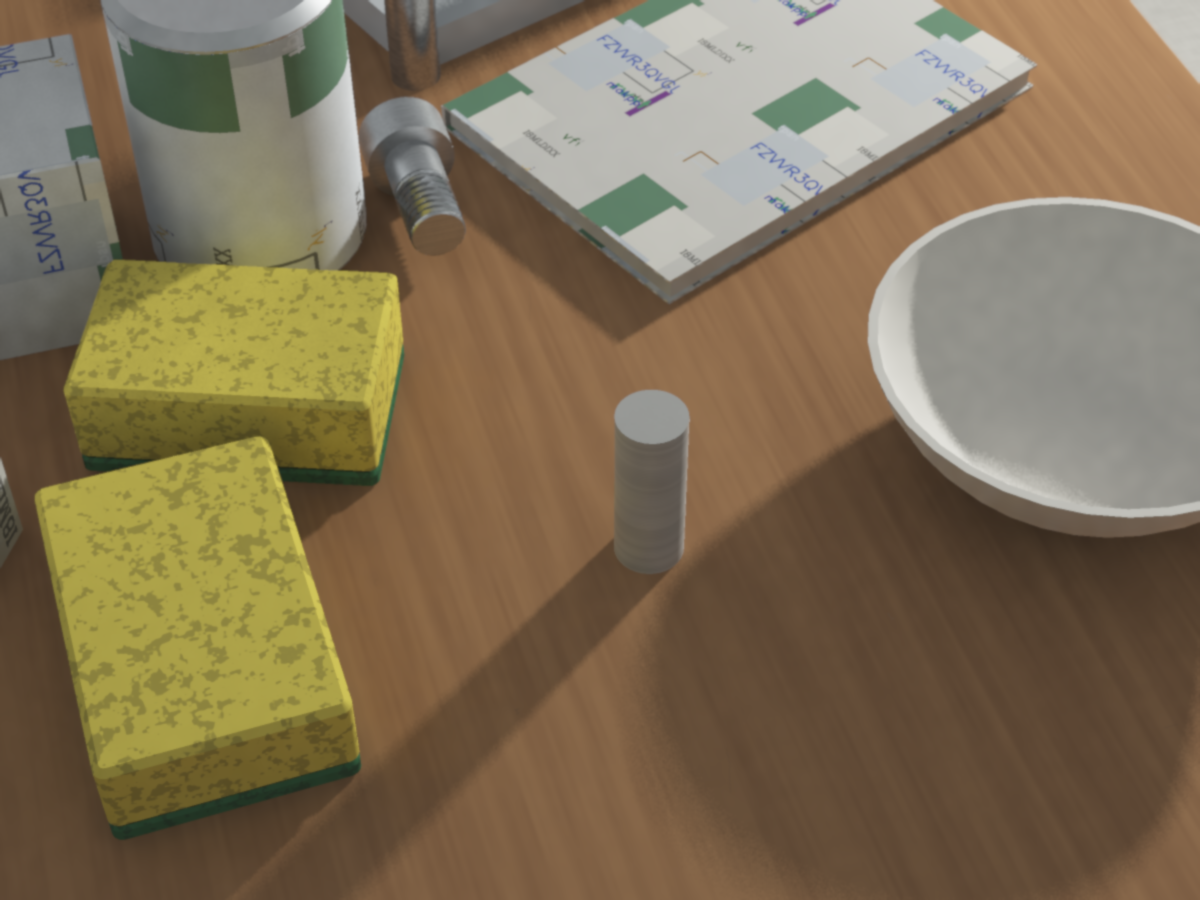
1. Along the viewing direction, how far away is point (57, 213)?
Roughly 648 mm
2. Which is nearest the camera out of point (976, 491) and the bolt near (414, 170)?
Point (976, 491)
3. How far from the sponge near (195, 638) is the bolt near (414, 170)?
Roughly 212 mm
